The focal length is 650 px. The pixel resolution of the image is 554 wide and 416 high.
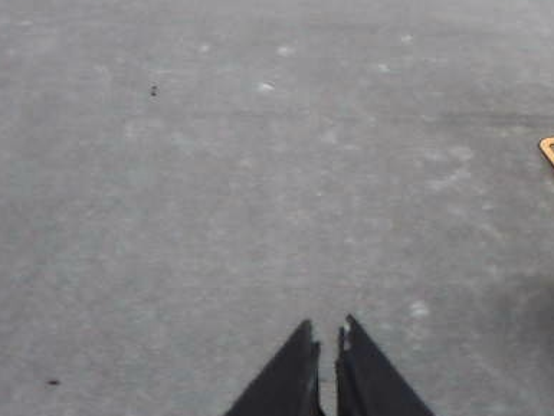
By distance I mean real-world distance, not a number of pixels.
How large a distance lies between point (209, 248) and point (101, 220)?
0.06 metres

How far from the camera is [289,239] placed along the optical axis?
32.7 centimetres

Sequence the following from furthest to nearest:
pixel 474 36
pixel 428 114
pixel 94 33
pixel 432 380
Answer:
pixel 474 36 → pixel 94 33 → pixel 428 114 → pixel 432 380

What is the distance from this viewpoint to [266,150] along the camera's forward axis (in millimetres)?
397

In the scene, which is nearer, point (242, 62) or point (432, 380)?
point (432, 380)

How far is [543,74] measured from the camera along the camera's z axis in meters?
0.51

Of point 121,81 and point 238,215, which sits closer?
point 238,215

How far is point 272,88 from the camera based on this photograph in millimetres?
468

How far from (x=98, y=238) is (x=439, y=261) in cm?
16.6

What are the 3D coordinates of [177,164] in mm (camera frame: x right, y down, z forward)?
(-57, -25, 379)

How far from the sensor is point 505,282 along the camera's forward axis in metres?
0.31

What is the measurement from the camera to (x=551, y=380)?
261 mm

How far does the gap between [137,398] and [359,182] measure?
17.9 cm

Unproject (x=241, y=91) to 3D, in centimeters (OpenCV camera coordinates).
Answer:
(-2.5, -8.3, 46.3)

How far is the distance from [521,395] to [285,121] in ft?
0.77

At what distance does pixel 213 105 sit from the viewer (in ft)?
1.45

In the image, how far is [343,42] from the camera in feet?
1.80

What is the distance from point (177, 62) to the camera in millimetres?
496

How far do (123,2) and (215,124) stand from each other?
0.806 ft

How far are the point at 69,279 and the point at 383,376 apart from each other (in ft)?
0.74

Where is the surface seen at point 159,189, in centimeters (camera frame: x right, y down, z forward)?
(-6.3, -1.0, 35.9)

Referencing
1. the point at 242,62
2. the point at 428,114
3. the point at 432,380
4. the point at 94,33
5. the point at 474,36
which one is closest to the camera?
the point at 432,380

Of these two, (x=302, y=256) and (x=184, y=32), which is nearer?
(x=302, y=256)
